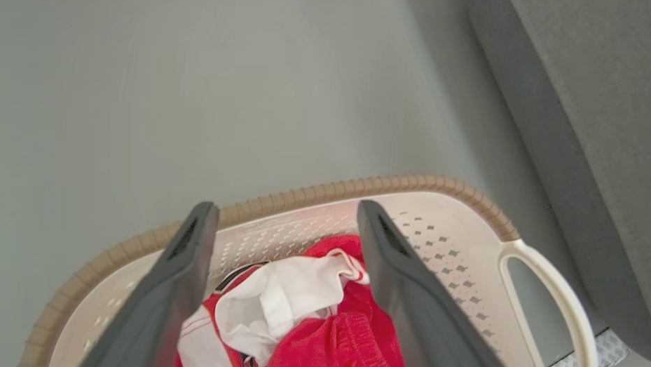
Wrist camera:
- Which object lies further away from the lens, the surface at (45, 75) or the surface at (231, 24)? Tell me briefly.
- The surface at (231, 24), I'd say.
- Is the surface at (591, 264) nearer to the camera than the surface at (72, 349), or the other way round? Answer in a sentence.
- The surface at (72, 349) is nearer the lens.
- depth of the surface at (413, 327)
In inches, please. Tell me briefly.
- Roughly 2.8 inches.
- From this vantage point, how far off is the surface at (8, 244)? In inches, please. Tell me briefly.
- Estimated at 9.8 inches.
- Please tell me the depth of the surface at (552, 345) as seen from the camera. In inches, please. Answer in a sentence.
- The camera is 16.7 inches from the surface at (552, 345).
